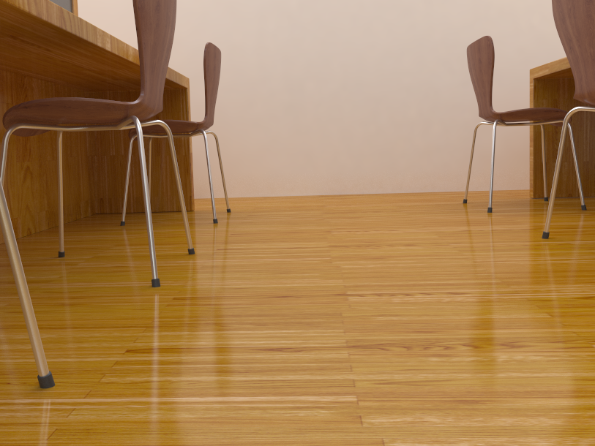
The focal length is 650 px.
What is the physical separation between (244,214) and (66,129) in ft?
4.27

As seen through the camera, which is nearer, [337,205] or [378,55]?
[337,205]

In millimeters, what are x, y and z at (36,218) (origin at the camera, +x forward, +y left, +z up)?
(2307, 942, 14)

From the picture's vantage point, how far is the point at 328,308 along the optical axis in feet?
3.70

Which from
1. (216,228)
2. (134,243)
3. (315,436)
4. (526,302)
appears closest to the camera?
(315,436)

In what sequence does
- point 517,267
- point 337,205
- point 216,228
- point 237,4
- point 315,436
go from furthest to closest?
point 237,4
point 337,205
point 216,228
point 517,267
point 315,436

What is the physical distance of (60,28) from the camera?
1.40m

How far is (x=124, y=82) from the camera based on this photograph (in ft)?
8.42

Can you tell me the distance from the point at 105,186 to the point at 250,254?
57.6 inches

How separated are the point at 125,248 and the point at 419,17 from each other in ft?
7.84

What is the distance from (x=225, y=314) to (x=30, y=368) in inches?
13.5

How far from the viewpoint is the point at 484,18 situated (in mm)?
3562

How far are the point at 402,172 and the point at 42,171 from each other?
2013 mm

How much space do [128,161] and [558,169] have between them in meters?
1.52

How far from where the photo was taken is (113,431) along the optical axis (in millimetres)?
658

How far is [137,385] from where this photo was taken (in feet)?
2.57

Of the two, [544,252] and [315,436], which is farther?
[544,252]

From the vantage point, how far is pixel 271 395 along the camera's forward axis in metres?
0.74

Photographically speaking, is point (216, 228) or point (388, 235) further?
point (216, 228)

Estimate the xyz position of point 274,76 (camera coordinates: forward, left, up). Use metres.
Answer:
(3.62, 0.13, 0.83)

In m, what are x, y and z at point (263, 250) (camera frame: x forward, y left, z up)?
(1.78, 0.09, -0.07)

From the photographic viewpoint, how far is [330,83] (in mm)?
3619

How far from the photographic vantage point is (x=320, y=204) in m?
3.12
